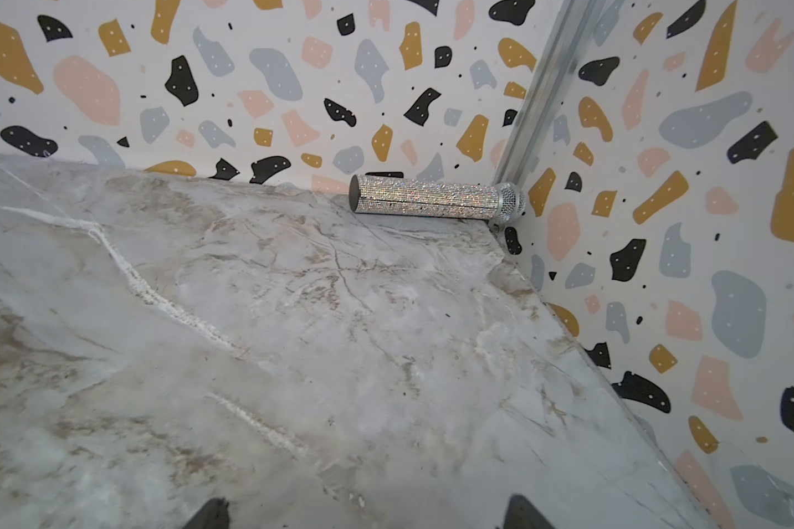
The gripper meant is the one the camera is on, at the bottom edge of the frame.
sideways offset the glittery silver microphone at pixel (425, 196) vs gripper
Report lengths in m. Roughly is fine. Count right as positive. 0.07
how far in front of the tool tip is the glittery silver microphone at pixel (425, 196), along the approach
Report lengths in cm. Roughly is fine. 37
